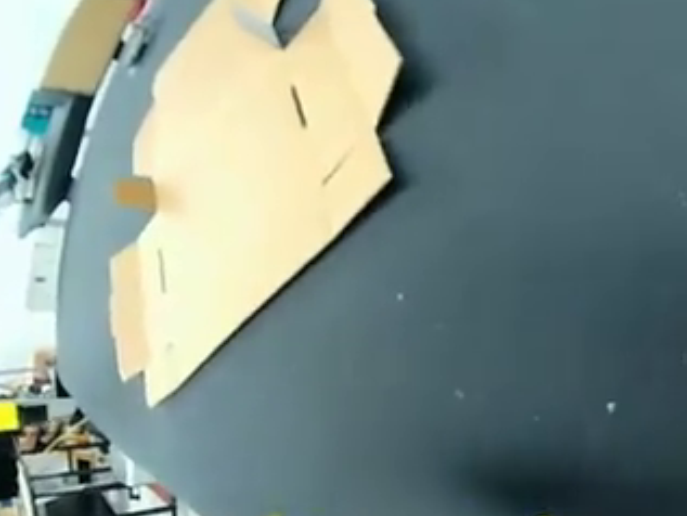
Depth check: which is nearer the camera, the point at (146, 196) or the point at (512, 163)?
point at (512, 163)
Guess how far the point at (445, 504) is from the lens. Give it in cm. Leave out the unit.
16.2
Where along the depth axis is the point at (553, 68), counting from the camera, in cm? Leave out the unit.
16.8
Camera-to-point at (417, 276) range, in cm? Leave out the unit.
19.4
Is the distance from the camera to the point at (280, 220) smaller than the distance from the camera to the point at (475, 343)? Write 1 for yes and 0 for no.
0
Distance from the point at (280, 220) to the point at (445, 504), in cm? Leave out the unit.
17.9
